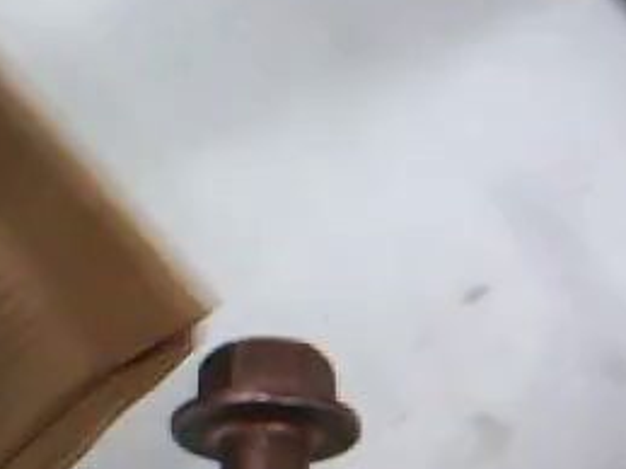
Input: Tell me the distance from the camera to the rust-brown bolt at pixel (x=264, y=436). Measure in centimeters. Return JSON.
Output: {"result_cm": 10.8}
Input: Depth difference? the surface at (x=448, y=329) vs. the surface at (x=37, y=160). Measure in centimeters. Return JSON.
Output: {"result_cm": 7.9}
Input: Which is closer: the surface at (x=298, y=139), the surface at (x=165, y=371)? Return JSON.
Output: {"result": "surface at (x=165, y=371)"}
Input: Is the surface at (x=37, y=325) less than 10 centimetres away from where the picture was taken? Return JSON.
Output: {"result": false}
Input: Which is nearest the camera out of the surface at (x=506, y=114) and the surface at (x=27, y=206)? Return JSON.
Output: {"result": "surface at (x=27, y=206)"}
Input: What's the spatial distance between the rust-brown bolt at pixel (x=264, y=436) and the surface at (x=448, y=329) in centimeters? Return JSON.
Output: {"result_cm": 22.5}
